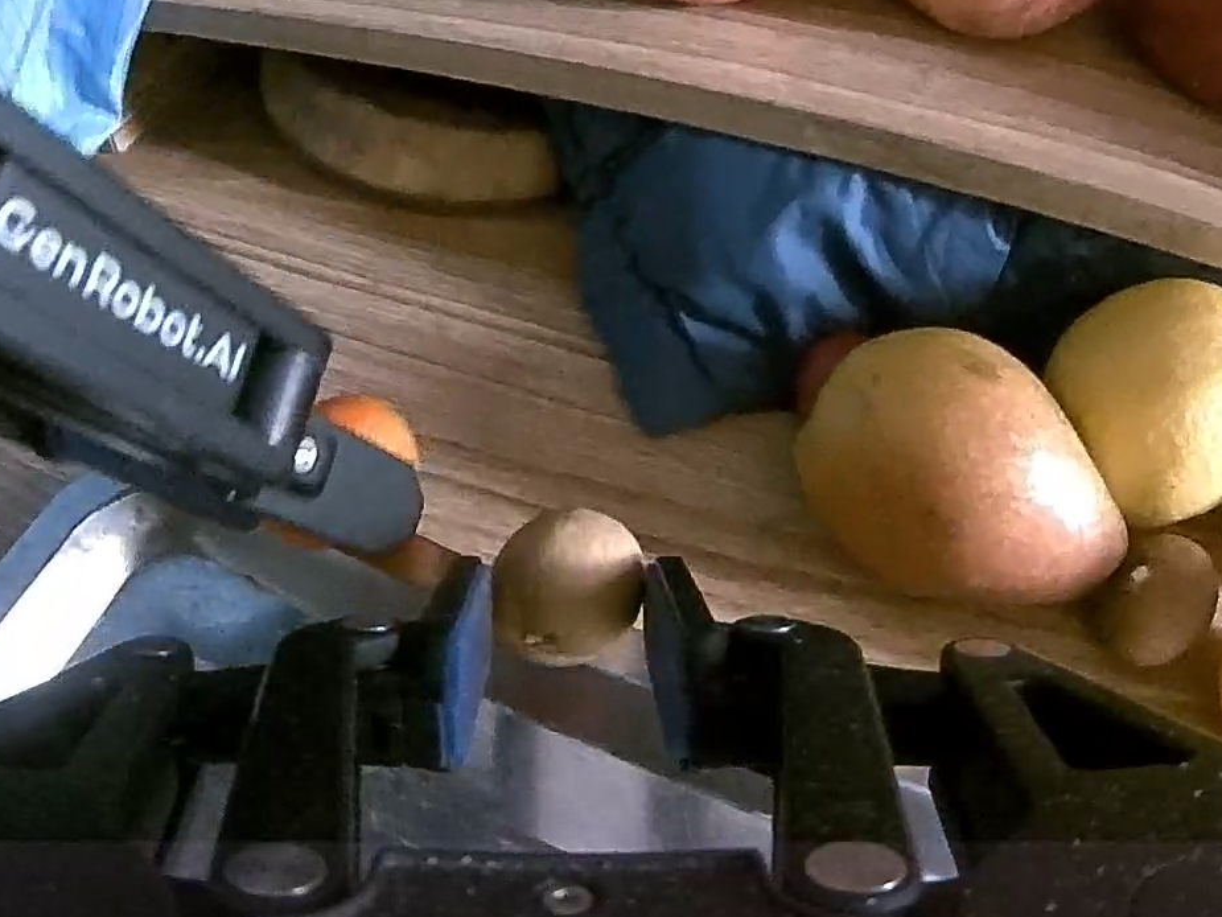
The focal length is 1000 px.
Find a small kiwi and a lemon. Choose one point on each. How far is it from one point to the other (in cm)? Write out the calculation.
Small kiwi: pixel (567, 583), depth: about 13.8 cm
Lemon: pixel (1172, 402), depth: about 17.7 cm
Difference in the image plane: about 12.7 cm
Depth difference = 17.7 - 13.8 = 3.9 cm
Straight-line distance = sqrt(difference in the image plane^2 + depth difference^2) = sqrt(12.7^2 + 3.9^2) = 13.3 cm
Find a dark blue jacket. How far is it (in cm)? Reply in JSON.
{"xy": [756, 256], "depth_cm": 22.0}
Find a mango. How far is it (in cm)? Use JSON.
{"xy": [954, 468], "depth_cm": 17.0}
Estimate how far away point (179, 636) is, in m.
0.19
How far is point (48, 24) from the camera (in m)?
0.24
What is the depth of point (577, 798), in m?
0.17
